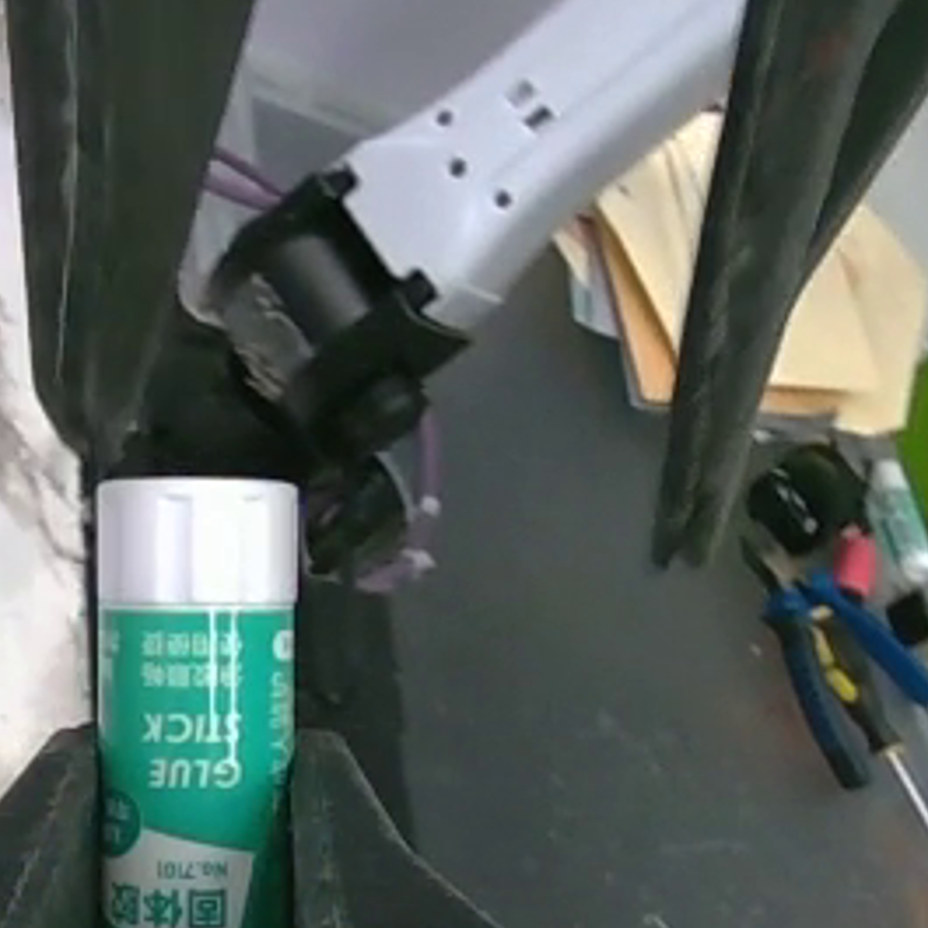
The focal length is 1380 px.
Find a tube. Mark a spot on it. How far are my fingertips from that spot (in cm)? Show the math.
Where the fingertips would meet: at (201, 765), depth ~ 14.9 cm
Tube: at (194, 555), depth ~ 12.9 cm
Forward = object depth - fingertip depth = 12.9 - 14.9 = -2.0 cm
Right of the fingertips ~ 0.0 cm
Down from the fingertips ~ -2.2 cm
Total distance = sqrt(forward**2 + right**2 + down**2) = sqrt((-2.0)**2 + 0.0**2 + (-2.2)**2) = 3.0 cm
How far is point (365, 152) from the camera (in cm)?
46.3
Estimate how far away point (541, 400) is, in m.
0.742
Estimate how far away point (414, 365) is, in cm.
47.9
